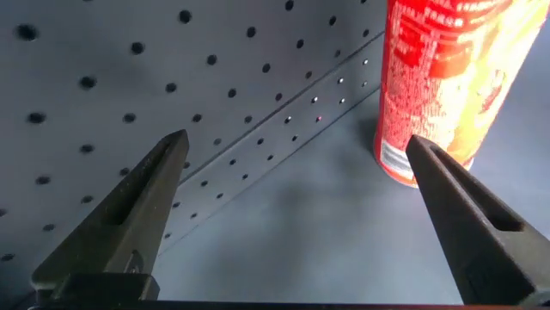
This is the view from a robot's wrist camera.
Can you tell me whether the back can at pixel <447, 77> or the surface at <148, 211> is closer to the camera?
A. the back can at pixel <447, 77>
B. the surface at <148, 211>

B.

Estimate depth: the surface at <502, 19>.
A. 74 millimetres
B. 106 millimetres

B.

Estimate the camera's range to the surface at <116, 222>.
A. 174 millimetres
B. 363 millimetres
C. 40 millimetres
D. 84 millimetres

D.

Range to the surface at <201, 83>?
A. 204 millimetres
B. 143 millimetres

B.

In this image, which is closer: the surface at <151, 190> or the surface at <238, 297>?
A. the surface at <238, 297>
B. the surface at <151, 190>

B.

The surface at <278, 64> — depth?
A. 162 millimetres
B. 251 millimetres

A.

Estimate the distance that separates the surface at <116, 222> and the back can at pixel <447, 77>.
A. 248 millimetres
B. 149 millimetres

B.

